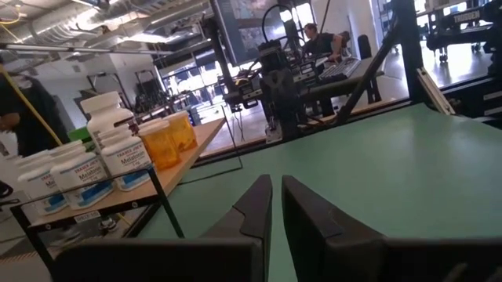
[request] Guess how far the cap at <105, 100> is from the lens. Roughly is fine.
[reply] In camera coordinates, the cap at <105, 100> has a depth of 0.36 m.
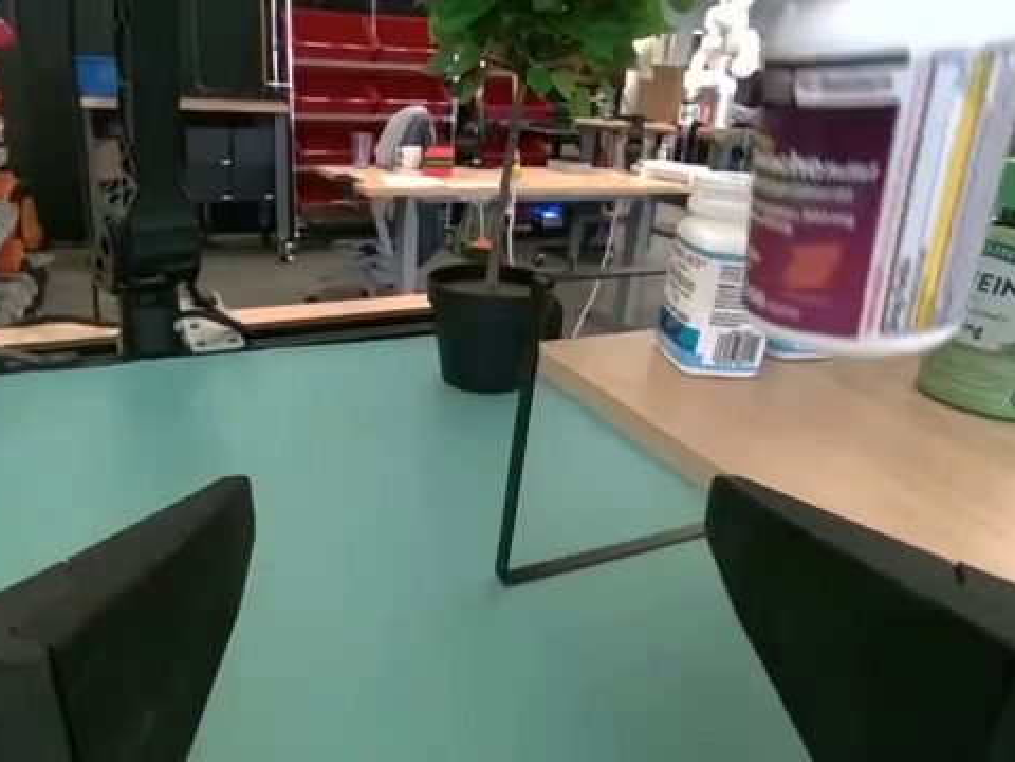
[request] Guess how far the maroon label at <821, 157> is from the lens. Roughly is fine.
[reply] In camera coordinates, the maroon label at <821, 157> has a depth of 0.19 m.
